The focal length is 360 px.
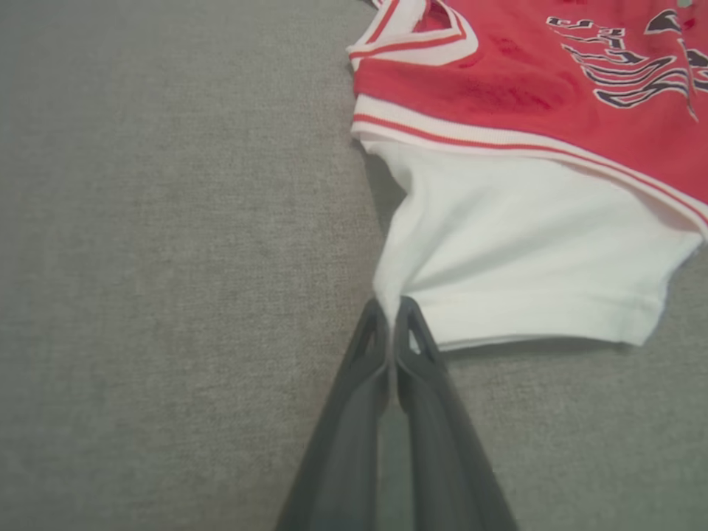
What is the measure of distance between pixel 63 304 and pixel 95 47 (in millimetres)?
158

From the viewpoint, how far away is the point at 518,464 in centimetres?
9.5

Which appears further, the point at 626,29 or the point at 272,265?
the point at 626,29

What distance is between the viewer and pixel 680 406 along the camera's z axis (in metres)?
0.104

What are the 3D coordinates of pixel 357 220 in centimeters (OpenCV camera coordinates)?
(0.1, -1.6, 13.4)

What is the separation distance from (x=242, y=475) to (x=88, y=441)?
4.0 cm

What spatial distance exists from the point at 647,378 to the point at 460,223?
82 millimetres

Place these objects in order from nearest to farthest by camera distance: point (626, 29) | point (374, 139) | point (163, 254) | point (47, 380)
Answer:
point (47, 380) < point (163, 254) < point (374, 139) < point (626, 29)

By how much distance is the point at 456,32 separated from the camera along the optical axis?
18.9cm

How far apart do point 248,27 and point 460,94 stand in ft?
0.439

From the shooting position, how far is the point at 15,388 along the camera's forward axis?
10.1 cm

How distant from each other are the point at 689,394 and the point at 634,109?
0.149m

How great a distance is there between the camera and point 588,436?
9.9cm

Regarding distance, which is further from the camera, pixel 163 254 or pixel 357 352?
pixel 163 254

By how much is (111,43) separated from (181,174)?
0.119 metres

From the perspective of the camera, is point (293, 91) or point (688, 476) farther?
point (293, 91)

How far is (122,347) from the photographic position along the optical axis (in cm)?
10.8

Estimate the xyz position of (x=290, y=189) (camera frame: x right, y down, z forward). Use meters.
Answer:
(-0.023, -0.028, 0.141)

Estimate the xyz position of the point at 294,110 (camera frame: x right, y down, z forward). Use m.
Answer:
(-0.026, -0.069, 0.168)

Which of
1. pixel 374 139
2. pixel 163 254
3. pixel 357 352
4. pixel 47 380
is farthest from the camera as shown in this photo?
pixel 374 139

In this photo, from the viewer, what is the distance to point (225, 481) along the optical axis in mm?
93

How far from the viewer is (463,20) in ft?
0.654

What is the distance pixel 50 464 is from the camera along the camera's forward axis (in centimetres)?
9.3
